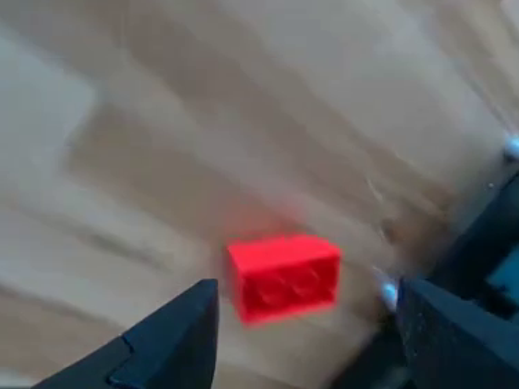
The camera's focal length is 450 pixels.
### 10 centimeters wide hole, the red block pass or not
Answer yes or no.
yes

